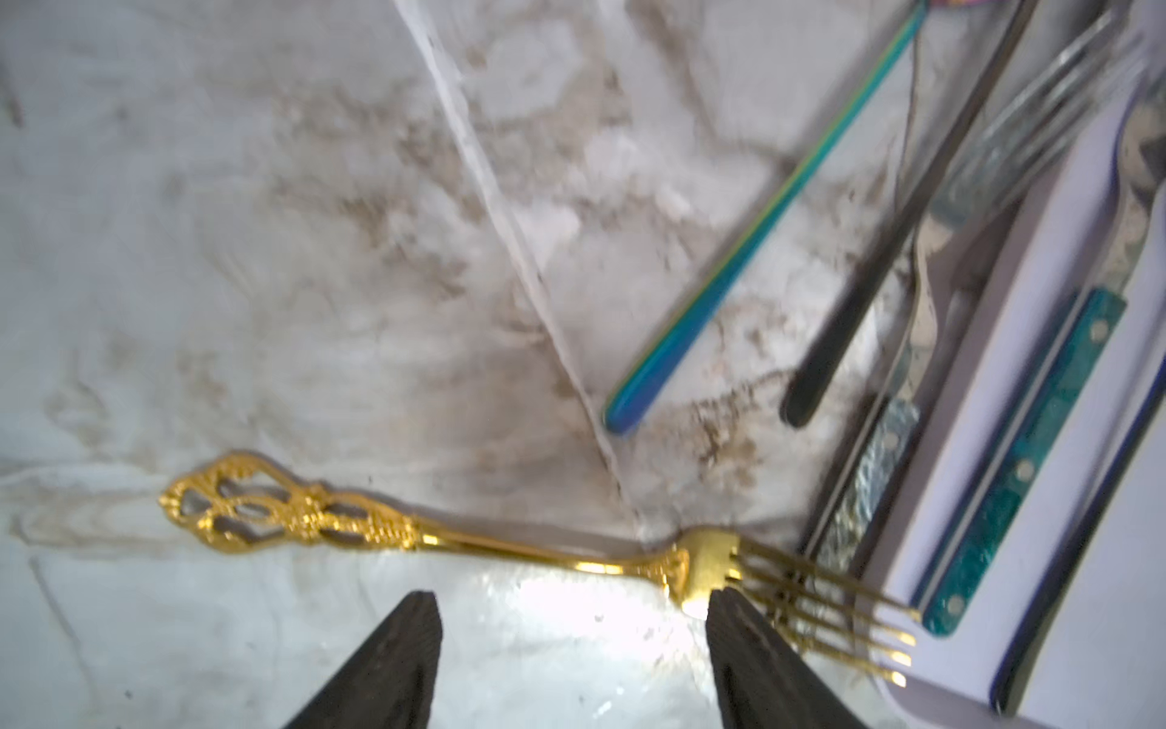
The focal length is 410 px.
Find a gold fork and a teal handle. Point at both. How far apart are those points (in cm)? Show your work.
Gold fork: at (240, 517), depth ≈ 10.9 cm
Teal handle: at (1026, 444), depth ≈ 13.0 cm
Difference across the image ≈ 23.5 cm
Depth difference = 13.0 − 10.9 = 2.1 cm
Distance = √(difference across the image² + depth difference²) = √(23.5² + 2.1²) = 23.6 cm
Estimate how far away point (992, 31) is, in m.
0.129
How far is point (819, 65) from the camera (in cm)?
12.3
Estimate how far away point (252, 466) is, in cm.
11.0
